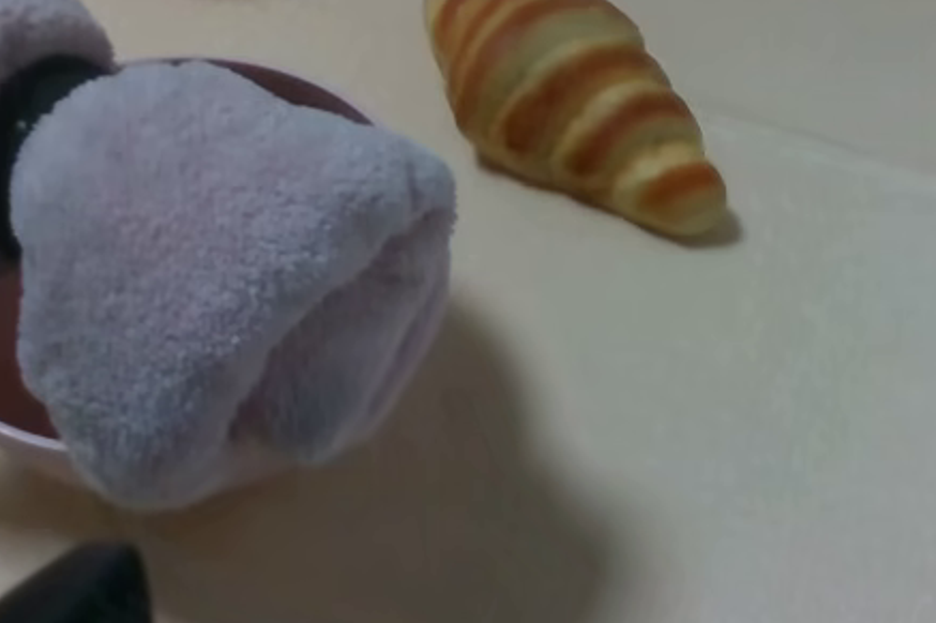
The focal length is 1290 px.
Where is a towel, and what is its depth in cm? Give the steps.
Position in the image: (236, 247)
Endpoints: (41, 401), (208, 65)
Size in the image = sqrt((208 - 41)**2 + (401 - 65)**2) = 375 px
True size ~ 8.7 cm
Depth = focal length * true size / size in the image = 1290 * 8.7 / 375 = 29.9 cm
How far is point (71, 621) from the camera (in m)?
0.09
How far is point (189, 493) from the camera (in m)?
0.30
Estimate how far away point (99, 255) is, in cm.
28.3
